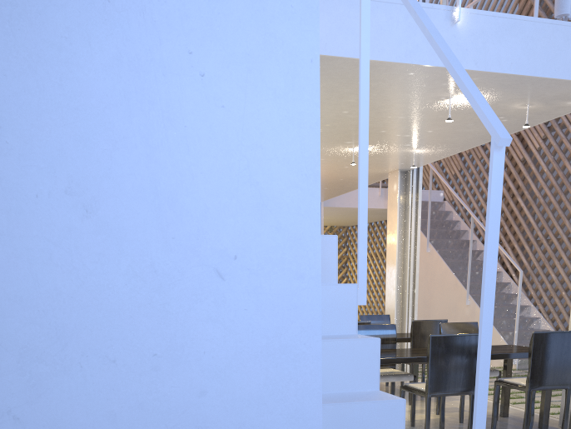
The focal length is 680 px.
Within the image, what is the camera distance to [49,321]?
1.18ft

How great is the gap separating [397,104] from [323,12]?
2.19 feet

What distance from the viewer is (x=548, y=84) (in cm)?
274

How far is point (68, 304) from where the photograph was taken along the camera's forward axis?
363 mm

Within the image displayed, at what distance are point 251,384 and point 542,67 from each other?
2491 mm

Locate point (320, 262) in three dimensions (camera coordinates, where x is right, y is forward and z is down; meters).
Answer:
(0.02, 0.40, 0.02)

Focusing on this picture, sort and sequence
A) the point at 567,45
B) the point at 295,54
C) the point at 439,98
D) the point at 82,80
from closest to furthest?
the point at 82,80 → the point at 295,54 → the point at 567,45 → the point at 439,98

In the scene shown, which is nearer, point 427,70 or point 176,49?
point 176,49

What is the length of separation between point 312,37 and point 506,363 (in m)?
2.87

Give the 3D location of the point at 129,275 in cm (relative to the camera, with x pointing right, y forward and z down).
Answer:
(-8, 37, 3)

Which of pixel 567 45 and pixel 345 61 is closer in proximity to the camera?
pixel 345 61

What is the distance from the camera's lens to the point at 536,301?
551cm

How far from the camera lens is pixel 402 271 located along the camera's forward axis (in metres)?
4.56

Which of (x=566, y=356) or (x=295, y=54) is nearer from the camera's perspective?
(x=295, y=54)

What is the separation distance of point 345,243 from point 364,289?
7320mm

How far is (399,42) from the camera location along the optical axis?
8.24 feet

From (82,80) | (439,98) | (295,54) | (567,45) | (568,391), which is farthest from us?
(439,98)

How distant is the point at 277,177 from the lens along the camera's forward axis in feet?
1.30

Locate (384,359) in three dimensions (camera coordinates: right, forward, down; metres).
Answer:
(0.36, 2.53, 0.49)

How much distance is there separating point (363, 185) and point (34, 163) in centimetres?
105

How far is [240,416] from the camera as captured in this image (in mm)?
380

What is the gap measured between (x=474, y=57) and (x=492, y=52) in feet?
0.22

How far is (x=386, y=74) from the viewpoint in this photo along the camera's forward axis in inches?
104
